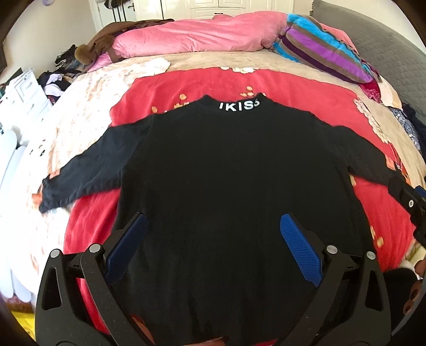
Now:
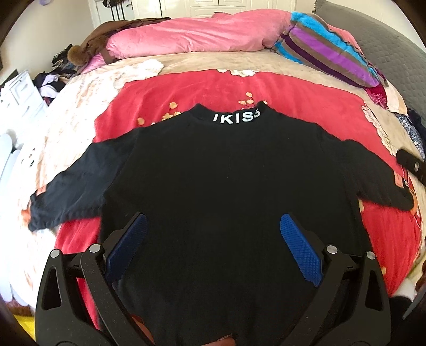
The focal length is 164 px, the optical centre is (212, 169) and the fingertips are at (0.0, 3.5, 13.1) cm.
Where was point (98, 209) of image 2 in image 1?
[118, 181]
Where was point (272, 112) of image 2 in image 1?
[270, 102]
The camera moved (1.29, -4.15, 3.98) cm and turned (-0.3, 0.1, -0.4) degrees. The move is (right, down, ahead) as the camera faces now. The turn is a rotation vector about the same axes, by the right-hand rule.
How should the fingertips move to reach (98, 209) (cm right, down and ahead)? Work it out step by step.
In image 1: (118, 181)
Lens distortion: too large to triangulate
Depth: about 19.6 cm
Right of the camera: about -16.9 cm
Down from the camera: about 6.0 cm
Offset = (right, down, depth) - fingertips = (-16.9, 6.0, 19.6) - (0.0, 3.5, 13.1) = (-16.9, 2.5, 6.5) cm
Between the fingers? no
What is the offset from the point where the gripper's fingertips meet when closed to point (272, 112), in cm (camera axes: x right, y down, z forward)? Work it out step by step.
In image 1: (270, 102)
Lens distortion: too large to triangulate
Depth: about 29.7 cm
Right of the camera: about 11.9 cm
Down from the camera: about -11.4 cm
Offset = (right, down, depth) - fingertips = (11.9, -11.4, 29.7) - (0.0, 3.5, 13.1) = (11.9, -14.9, 16.6) cm
Between the fingers? no
